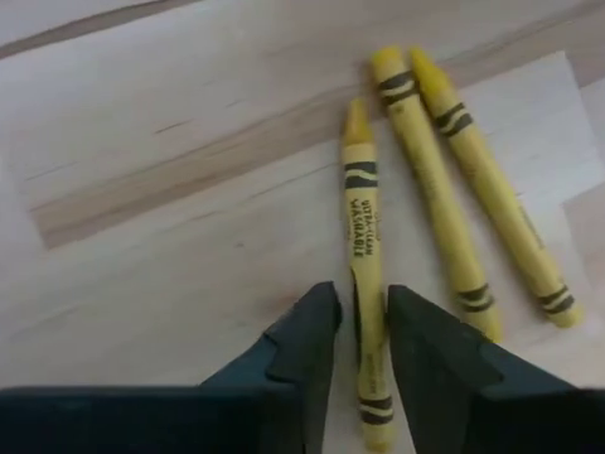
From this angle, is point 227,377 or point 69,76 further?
point 69,76

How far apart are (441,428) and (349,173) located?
5.8 centimetres

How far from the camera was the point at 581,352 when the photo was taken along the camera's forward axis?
0.379ft

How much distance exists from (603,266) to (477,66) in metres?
0.070

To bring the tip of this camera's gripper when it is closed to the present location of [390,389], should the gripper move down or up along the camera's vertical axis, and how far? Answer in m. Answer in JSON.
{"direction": "down", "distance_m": 0.022}

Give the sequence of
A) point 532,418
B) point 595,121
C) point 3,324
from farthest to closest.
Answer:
1. point 595,121
2. point 3,324
3. point 532,418

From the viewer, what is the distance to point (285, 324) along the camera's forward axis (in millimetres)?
79

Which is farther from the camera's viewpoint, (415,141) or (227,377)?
(415,141)

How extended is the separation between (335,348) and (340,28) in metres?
0.081

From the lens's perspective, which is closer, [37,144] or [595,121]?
[37,144]

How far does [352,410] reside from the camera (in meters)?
0.104

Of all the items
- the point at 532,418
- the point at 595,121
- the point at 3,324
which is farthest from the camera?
the point at 595,121

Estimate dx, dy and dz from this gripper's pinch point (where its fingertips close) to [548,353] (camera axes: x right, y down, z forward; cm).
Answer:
(5.6, 1.7, 0.5)

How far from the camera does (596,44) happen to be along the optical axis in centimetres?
11.5

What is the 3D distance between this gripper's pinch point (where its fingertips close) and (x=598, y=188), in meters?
0.079

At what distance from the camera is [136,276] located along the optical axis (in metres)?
0.095

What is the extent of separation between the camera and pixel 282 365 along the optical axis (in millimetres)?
64

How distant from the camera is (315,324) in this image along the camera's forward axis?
7.9cm

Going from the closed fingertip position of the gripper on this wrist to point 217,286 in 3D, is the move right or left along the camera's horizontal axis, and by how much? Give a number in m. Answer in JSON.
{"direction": "left", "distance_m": 0.036}

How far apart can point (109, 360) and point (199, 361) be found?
2.0 cm

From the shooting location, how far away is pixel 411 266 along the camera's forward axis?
0.106m

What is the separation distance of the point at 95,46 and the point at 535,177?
0.116 metres

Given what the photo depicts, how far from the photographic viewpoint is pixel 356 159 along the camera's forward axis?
0.322 feet

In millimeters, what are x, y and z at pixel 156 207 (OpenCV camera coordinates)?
(-33, -4, 95)

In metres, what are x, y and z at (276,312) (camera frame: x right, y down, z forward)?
(-0.006, 0.021, 0.100)

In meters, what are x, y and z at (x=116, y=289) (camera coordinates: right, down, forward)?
(-0.042, 0.014, 0.094)

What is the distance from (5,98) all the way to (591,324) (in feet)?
0.531
